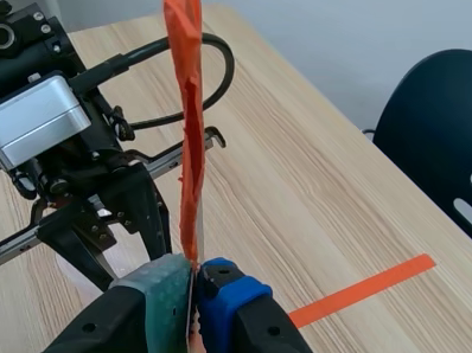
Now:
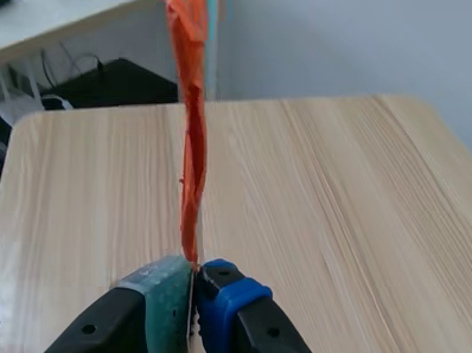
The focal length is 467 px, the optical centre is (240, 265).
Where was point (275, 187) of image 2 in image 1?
[116, 90]
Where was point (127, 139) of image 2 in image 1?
out of view
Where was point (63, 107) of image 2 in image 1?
out of view
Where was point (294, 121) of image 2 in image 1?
[125, 40]
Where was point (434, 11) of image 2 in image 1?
out of view
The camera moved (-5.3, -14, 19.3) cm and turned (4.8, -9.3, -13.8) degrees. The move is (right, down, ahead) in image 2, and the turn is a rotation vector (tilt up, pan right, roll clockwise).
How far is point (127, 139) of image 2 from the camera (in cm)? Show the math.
Match in image 1: out of view, so can't triangulate
Depth ≈ 60.6 cm
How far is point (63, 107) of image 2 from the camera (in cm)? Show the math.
Match in image 1: out of view, so can't triangulate
Depth ≈ 109.3 cm
